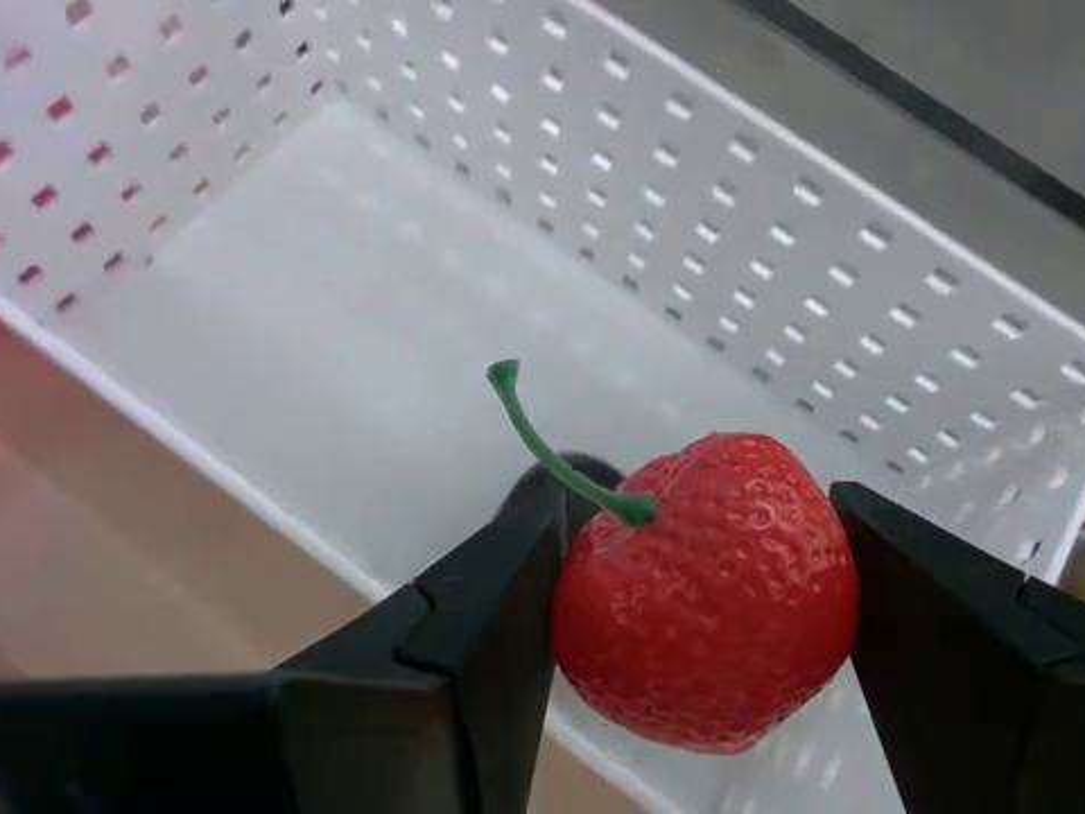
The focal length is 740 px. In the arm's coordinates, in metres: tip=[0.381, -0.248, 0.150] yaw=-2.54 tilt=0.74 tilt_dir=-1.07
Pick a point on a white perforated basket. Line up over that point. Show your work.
White perforated basket: pixel (315, 202)
Going straight down, the gripper lands at: (711, 526)
Offset right in the picture ≈ -0.124 m
Offset up in the picture ≈ 0.151 m
Picture right, in the arm's axes = (cos(yaw), sin(yaw)) = (cos(-2.54), sin(-2.54)) = (-0.824, -0.566)
Picture up, in the arm's axes = (-sin(yaw), cos(yaw)) = (0.566, -0.824)
Move = offset right × picture right + offset up × picture up = -0.124 × (-0.824, -0.566) + 0.151 × (0.566, -0.824) = (0.188, -0.054) m
Goal = tip + move = (0.381, -0.248) + (0.188, -0.054) = (0.569, -0.302) m
Distance to move = √(0.188² + (-0.054)²) = 0.196 m
Lined up before moving (within 0.02 m)? 0.196 ≥ 0.02, so no
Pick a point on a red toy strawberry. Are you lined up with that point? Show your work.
Red toy strawberry: pixel (706, 595)
Going straight down, the gripper lands at: (711, 526)
Offset right in the picture ≈ -0.005 m
Offset up in the picture ≈ -0.012 m
Picture right, in the arm's axes = (cos(yaw), sin(yaw)) = (cos(-2.54), sin(-2.54)) = (-0.824, -0.566)
Picture up, in the arm's axes = (-sin(yaw), cos(yaw)) = (0.566, -0.824)
Move = offset right × picture right + offset up × picture up = -0.005 × (-0.824, -0.566) + (-0.012) × (0.566, -0.824) = (-0.003, 0.013) m
Goal = tip + move = (0.381, -0.248) + (-0.003, 0.013) = (0.378, -0.235) m
Distance to move = √((-0.003)² + 0.013²) = 0.013 m
Lined up (within 0.02 m)? 0.013 < 0.02, so yes
